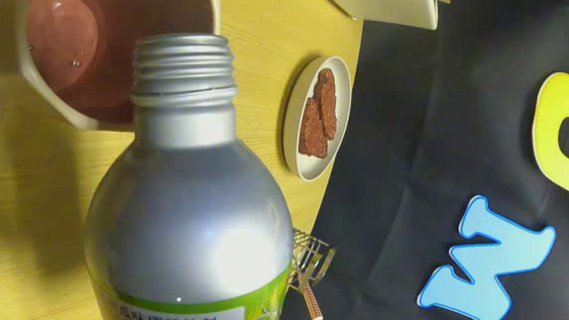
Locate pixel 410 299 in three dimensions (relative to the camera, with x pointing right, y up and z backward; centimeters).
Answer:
(34.8, -38.1, -71.9)

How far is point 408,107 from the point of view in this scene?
28.56 inches

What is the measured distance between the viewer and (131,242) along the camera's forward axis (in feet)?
0.223

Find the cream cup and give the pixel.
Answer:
[112,26]

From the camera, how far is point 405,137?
733mm

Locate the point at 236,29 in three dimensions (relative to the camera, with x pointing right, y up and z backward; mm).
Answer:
(-41, 159, -316)

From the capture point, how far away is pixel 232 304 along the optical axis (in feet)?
0.247

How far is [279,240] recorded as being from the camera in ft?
0.282

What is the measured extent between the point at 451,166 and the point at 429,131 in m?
0.104

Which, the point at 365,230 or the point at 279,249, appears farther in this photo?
the point at 365,230

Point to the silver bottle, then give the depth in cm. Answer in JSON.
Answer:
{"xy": [188, 234], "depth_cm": 7.0}

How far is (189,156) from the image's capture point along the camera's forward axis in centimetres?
7.8

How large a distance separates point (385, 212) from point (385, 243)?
0.284 ft

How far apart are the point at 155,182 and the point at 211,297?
3.6cm

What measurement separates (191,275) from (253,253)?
1.7 cm

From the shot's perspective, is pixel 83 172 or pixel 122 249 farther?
pixel 83 172

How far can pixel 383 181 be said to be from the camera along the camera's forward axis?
75.6 centimetres

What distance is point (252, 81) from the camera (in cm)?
35.9

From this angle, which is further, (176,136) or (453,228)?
(453,228)
